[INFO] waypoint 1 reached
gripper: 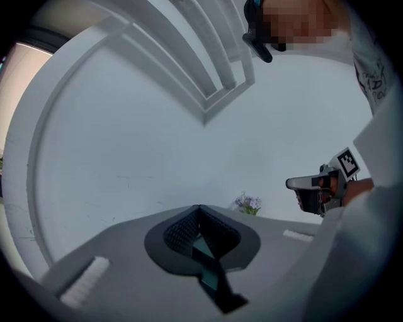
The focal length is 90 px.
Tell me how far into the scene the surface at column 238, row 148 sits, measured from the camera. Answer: 0.703m
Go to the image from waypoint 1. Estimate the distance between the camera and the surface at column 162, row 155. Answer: 0.493m
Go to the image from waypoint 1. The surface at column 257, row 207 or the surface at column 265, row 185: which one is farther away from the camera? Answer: the surface at column 265, row 185
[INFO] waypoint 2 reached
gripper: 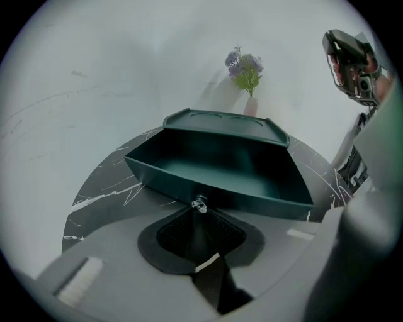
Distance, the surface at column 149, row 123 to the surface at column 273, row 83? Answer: 0.644m
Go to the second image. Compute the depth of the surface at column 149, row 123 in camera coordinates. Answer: 0.417m
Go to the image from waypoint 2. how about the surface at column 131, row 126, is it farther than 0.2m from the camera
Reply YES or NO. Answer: YES
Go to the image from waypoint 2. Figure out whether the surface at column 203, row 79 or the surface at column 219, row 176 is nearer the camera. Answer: the surface at column 219, row 176
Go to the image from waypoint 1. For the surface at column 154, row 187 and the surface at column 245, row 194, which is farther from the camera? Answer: the surface at column 245, row 194
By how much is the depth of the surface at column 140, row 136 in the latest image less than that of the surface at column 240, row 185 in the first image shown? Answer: 0.304m
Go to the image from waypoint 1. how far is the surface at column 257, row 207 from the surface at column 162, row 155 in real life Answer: 0.617m
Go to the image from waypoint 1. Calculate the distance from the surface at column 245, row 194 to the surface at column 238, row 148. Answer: 0.339m
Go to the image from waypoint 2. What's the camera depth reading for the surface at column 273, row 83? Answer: 0.317m
